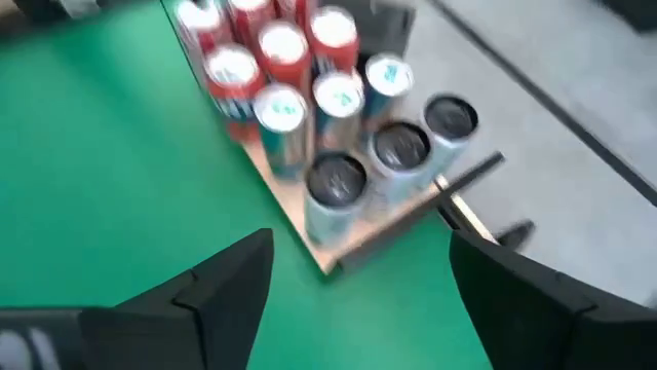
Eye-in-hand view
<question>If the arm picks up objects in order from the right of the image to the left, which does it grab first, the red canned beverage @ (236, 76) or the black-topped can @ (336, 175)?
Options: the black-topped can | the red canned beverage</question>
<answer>the black-topped can</answer>
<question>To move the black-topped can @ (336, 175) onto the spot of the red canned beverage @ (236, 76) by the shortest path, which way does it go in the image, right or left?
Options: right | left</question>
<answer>left</answer>
